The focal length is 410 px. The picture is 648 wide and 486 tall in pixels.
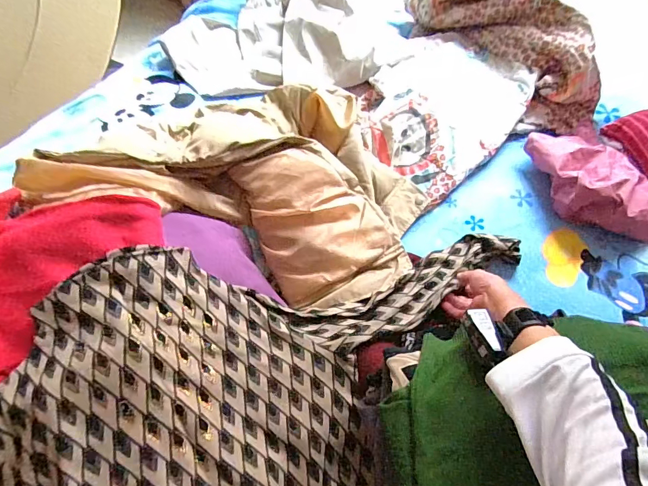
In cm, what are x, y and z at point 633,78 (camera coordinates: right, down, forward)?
(88.9, -47.2, 113.2)

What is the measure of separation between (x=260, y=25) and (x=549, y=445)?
1045 mm

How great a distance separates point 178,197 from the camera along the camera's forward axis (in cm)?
64.8

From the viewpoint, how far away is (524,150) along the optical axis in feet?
2.74

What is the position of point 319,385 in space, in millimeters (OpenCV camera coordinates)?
(-5, 194, 547)

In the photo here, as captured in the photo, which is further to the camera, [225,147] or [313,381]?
[225,147]

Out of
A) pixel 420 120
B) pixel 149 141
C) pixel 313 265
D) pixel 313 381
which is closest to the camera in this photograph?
pixel 313 381

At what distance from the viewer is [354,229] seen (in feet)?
2.21

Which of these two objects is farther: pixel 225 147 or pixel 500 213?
pixel 500 213

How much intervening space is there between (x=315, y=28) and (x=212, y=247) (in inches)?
22.75

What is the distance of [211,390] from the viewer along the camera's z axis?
1.748ft

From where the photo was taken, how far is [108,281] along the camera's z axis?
540mm

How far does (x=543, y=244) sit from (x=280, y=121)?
20.88 inches

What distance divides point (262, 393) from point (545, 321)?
0.37m

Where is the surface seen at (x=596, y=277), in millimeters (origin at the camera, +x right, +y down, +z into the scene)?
(493, 62, 692)

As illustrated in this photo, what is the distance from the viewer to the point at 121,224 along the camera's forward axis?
1.883ft

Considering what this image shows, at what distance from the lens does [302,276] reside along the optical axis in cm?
65.1

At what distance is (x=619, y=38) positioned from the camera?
3.786ft

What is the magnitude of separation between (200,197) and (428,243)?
0.39 meters

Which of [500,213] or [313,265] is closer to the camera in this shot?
[313,265]

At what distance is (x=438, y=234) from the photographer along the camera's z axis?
29.44 inches

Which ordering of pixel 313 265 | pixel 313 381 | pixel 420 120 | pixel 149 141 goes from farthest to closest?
pixel 420 120, pixel 149 141, pixel 313 265, pixel 313 381

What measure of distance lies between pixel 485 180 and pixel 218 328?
1.941 feet
